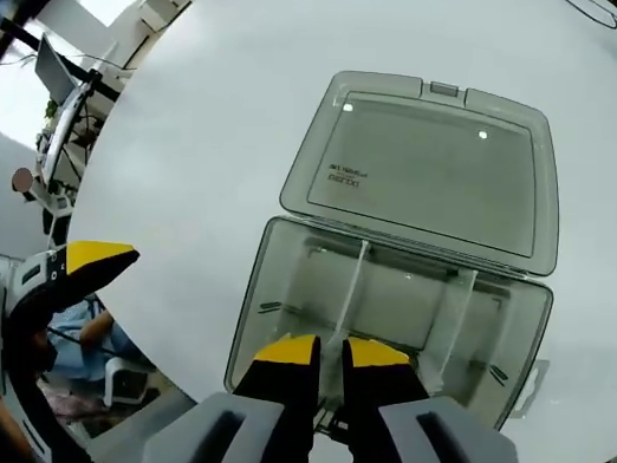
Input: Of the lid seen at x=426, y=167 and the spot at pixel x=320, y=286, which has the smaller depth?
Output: The lid seen at x=426, y=167.
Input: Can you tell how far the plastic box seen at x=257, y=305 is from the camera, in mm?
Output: 138 mm.
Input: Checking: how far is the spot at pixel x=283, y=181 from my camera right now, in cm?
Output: 19.1 cm.
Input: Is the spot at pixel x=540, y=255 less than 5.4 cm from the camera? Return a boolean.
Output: False
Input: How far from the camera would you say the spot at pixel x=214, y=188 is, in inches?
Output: 8.5 in.
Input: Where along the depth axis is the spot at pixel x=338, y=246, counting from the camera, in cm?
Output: 16.3 cm.
